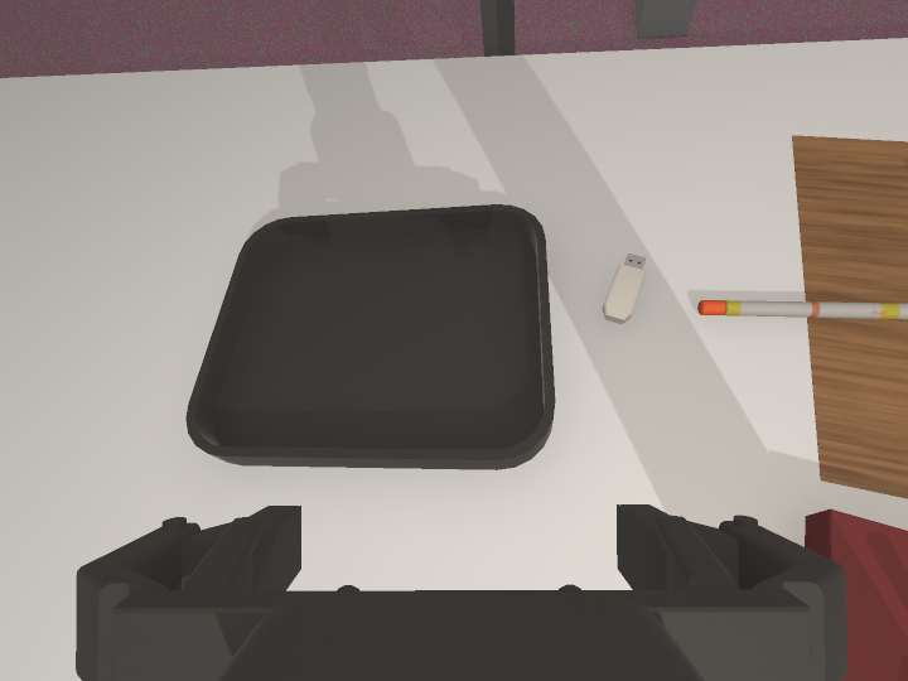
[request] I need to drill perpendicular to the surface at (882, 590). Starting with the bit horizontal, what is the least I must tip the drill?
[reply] ~90 degrees
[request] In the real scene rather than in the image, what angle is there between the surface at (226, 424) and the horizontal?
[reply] ~0 degrees
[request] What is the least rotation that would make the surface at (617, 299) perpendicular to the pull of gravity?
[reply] ~1 degree
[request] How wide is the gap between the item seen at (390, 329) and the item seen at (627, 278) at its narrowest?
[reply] ~34 mm
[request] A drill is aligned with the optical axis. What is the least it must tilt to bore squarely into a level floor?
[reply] ~30 degrees
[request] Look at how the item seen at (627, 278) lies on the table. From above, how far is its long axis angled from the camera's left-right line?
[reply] ~65 degrees
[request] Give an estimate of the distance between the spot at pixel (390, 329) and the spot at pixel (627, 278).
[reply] ~158 mm
